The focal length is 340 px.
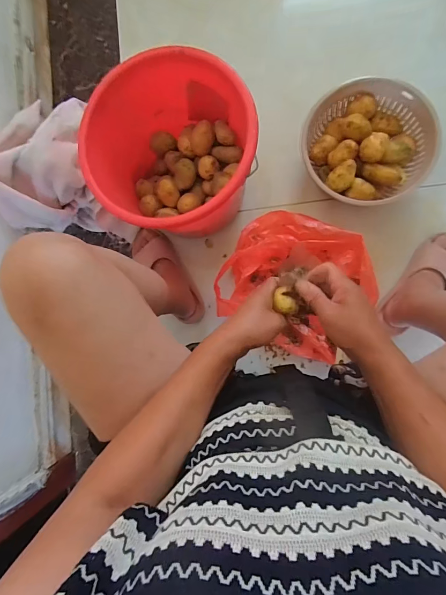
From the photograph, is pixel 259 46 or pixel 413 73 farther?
pixel 259 46

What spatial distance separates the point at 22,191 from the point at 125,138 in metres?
0.23

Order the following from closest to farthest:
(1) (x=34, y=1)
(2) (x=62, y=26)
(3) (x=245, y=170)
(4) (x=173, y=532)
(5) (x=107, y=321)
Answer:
1. (4) (x=173, y=532)
2. (5) (x=107, y=321)
3. (3) (x=245, y=170)
4. (1) (x=34, y=1)
5. (2) (x=62, y=26)

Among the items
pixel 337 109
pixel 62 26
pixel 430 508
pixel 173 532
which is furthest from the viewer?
pixel 62 26

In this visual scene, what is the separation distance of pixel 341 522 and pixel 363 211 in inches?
25.25

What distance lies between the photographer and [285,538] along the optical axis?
215mm

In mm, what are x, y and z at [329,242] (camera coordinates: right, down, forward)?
(212, -111, 681)

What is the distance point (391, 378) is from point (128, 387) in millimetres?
277

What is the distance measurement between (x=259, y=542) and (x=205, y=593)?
4.3cm

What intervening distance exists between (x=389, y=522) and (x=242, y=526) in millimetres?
96

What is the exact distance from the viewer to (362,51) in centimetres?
82.8

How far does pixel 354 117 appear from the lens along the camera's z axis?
671mm

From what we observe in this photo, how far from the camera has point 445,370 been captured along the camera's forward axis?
36.5cm

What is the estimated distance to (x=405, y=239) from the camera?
73.8cm

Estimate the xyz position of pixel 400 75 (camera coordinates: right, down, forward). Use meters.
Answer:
(0.412, -0.517, 0.794)

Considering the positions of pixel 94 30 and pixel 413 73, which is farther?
pixel 94 30

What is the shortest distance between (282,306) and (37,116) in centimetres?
70.8

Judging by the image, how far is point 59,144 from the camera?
2.176ft

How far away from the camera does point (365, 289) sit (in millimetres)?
683

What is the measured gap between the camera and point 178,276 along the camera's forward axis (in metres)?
0.76

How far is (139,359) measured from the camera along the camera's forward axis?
0.37 m

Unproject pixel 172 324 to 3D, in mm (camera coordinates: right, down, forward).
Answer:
(-110, 60, 751)

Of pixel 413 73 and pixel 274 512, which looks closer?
pixel 274 512
